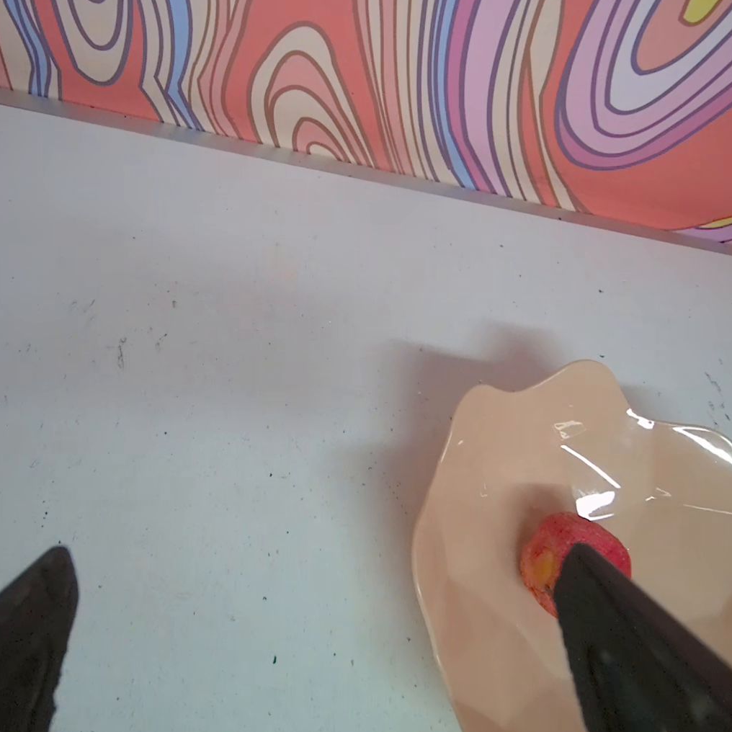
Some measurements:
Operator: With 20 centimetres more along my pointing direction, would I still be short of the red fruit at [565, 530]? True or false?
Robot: False
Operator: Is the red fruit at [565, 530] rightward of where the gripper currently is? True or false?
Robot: True
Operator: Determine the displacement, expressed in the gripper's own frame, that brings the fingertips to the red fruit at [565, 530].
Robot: Right 15.1 centimetres, then down 15.2 centimetres, then forward 13.5 centimetres
